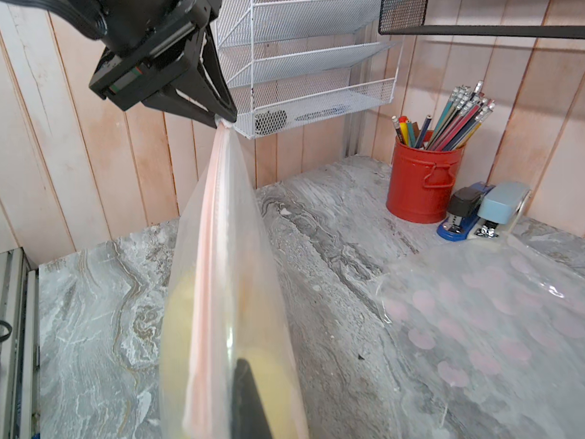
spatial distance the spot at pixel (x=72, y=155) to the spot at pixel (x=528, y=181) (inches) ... 29.5
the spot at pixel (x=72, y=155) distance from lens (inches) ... 18.5
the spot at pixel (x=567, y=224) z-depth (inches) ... 22.8
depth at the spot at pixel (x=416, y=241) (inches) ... 21.0
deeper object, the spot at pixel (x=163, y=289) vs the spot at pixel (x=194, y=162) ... spot at pixel (x=194, y=162)
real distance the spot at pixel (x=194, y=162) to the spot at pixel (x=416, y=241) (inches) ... 16.1
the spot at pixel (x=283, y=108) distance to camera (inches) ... 21.2
